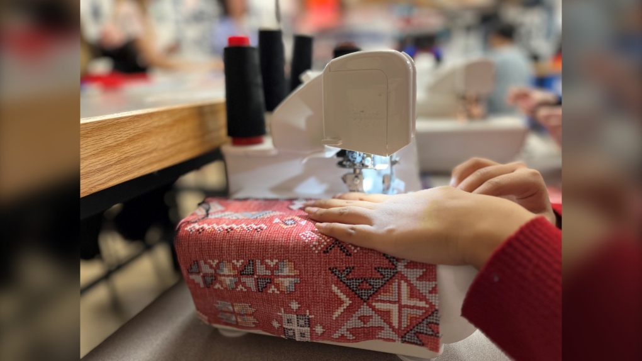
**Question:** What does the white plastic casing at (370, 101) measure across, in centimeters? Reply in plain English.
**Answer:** The real width of the white plastic casing at (370, 101) is roughly 8.1 centimetres.

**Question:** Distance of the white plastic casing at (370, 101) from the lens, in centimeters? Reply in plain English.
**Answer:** The white plastic casing at (370, 101) lies at roughly 41.7 centimetres from the camera.

